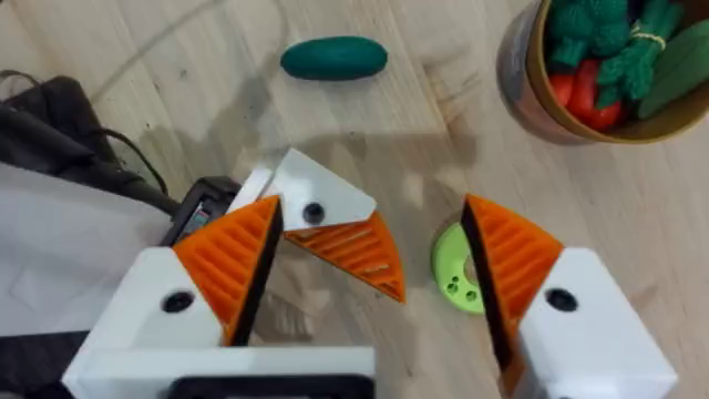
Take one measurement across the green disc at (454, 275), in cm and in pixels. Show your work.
True size ~ 7.3 cm
Opposite edges: (444, 231), (463, 310)
Size in pixels = sqrt((463 - 444)**2 + (310 - 231)**2) = 81 px
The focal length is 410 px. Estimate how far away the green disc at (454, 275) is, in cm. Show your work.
Depth = focal length * true size / size in pixels = 410 * 7.3 / 81 = 37.0 cm
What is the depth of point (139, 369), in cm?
9.5
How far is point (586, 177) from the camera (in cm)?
37.8
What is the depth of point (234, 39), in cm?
35.5
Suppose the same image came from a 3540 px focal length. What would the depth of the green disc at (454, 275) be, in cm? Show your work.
Depth = focal length * true size / size in pixels = 3540 * 7.3 / 81 = 319.0 cm
